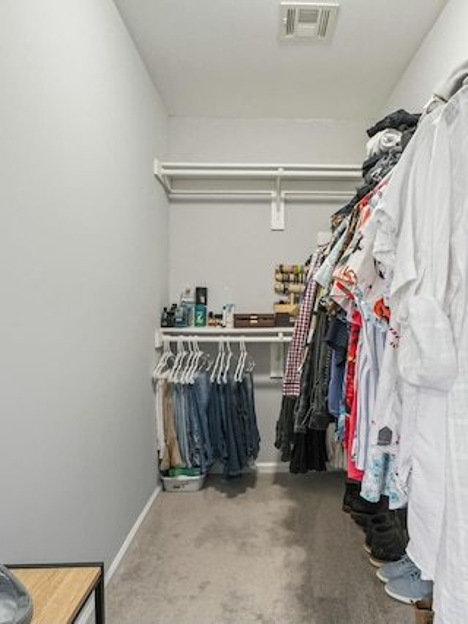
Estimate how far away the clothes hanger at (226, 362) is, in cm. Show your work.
Opposite edges: (229, 342), (222, 382)
Actual size: about 28.8 cm
Size in pixels = sqrt((229 - 222)^2 + (382 - 342)^2) = 41 px
Focal length: about 420 px
Distance from the camera = focal length * actual size / size in pixels = 420 * 28.8 / 41 = 295.0 cm
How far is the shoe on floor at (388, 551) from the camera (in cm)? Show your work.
Opposite edges: (365, 544), (405, 544)
Actual size: about 19.1 cm
Size in pixels = 405 - 365 = 40 px
Distance from the camera = focal length * actual size / size in pixels = 420 * 19.1 / 40 = 200.6 cm
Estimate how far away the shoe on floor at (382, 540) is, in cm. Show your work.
Opposite edges: (363, 543), (405, 543)
Actual size: about 20.8 cm
Size in pixels = 405 - 363 = 42 px
Distance from the camera = focal length * actual size / size in pixels = 420 * 20.8 / 42 = 208.0 cm
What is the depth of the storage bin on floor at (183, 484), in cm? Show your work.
Opposite edges: (161, 483), (204, 483)
Actual size: about 28.5 cm
Size in pixels = 204 - 161 = 43 px
Distance from the camera = focal length * actual size / size in pixels = 420 * 28.5 / 43 = 278.4 cm
